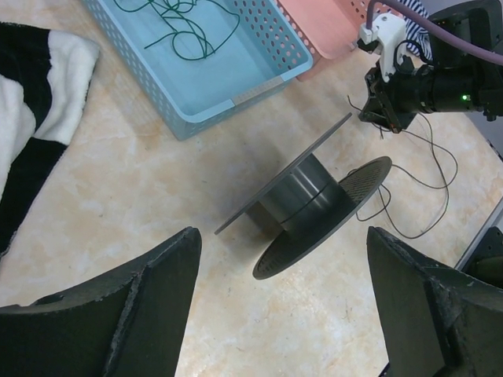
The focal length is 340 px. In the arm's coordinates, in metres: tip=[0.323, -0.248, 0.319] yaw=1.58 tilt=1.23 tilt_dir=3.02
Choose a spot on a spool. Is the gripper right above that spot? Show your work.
Spool: at (310, 203)
Where the gripper would land: (197, 280)
Error right in the picture ~ 0.092 m
Error up in the picture ~ 0.070 m
Picture right, in the arm's axes = (cos(yaw), sin(yaw)) = (cos(1.58), sin(1.58)) = (-0.009, 1.000)
Picture up, in the arm's axes = (-sin(yaw), cos(yaw)) = (-1.000, -0.009)
Move = error right * picture right + error up * picture up = 0.092 * (-0.009, 1.000) + 0.070 * (-1.000, -0.009) = (-0.071, 0.091) m
Target = tip + move = (0.323, -0.248) + (-0.071, 0.091) = (0.252, -0.157) m
Distance to move = sqrt((-0.071)**2 + 0.091**2) = 0.115 m
Lined up (within 0.02 m)? 0.115 >= 0.02, so no
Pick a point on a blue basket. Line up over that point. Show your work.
Blue basket: at (200, 90)
Where the gripper would land: (197, 280)
Error right in the picture ~ -0.021 m
Error up in the picture ~ 0.259 m
Picture right, in the arm's axes = (cos(yaw), sin(yaw)) = (cos(1.58), sin(1.58)) = (-0.009, 1.000)
Picture up, in the arm's axes = (-sin(yaw), cos(yaw)) = (-1.000, -0.009)
Move = error right * picture right + error up * picture up = -0.021 * (-0.009, 1.000) + 0.259 * (-1.000, -0.009) = (-0.259, -0.023) m
Target = tip + move = (0.323, -0.248) + (-0.259, -0.023) = (0.064, -0.271) m
Distance to move = sqrt((-0.259)**2 + (-0.023)**2) = 0.260 m
Lined up before moving (within 0.02 m)? 0.260 >= 0.02, so no
